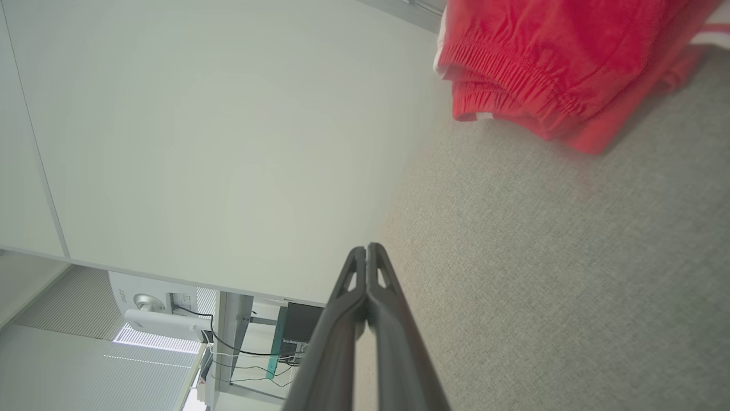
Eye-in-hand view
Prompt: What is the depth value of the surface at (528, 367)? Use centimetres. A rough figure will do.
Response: 17 cm

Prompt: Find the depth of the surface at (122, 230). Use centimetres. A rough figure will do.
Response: 87 cm

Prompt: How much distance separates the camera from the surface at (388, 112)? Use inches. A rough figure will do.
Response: 29 in

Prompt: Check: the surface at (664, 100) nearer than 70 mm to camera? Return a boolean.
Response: false

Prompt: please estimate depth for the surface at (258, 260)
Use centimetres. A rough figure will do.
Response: 98 cm

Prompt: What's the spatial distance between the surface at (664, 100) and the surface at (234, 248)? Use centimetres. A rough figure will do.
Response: 101 cm

